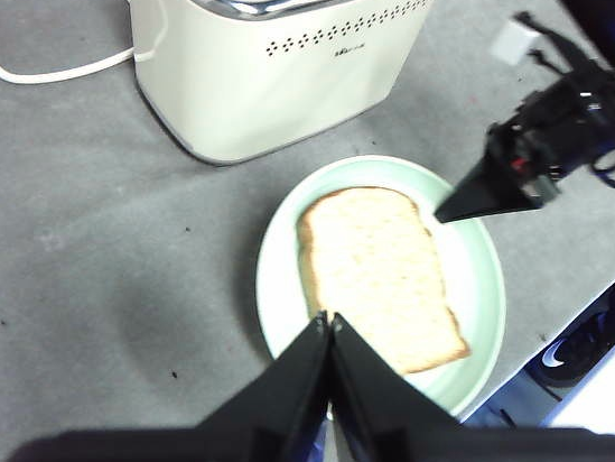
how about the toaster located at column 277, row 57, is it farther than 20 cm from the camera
yes
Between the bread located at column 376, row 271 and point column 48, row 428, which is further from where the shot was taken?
the bread located at column 376, row 271
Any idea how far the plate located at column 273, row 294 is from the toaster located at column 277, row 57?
approx. 17.5 cm
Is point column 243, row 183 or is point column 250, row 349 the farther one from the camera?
point column 243, row 183
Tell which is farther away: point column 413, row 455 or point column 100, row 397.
point column 100, row 397
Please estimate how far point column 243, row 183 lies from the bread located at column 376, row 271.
approx. 15.4 cm
